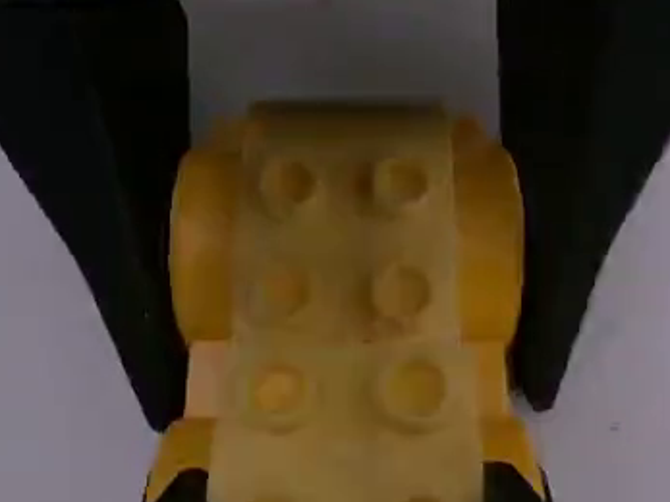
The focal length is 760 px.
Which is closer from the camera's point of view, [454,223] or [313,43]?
[454,223]

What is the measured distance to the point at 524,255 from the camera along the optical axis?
115 mm

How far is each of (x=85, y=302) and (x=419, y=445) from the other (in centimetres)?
8.6

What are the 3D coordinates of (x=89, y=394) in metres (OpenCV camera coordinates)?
(-0.046, 0.027, 0.142)

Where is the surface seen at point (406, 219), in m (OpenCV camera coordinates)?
(0.009, -0.004, 0.096)

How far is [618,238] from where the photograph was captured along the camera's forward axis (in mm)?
150

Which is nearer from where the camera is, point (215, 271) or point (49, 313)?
point (215, 271)

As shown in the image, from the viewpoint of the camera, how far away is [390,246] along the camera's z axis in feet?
0.313

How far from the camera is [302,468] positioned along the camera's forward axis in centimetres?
8.6

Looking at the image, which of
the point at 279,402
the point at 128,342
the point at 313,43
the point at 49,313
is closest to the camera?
the point at 279,402

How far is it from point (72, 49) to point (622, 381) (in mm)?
110

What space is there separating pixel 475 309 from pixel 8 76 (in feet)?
0.216

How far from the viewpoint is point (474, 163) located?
10.5 cm

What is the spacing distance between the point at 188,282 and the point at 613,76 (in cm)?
6.0

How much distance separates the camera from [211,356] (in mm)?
102

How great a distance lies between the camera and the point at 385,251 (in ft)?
0.312

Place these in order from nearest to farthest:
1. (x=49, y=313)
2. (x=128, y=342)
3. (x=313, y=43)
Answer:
1. (x=128, y=342)
2. (x=49, y=313)
3. (x=313, y=43)

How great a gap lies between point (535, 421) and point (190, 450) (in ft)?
0.229

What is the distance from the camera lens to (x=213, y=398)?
99 millimetres

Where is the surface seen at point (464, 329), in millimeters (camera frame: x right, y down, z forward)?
(17, 11, 102)

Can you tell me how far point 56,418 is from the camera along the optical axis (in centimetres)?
14.1

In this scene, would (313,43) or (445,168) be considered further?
(313,43)

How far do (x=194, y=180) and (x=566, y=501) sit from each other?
0.085m
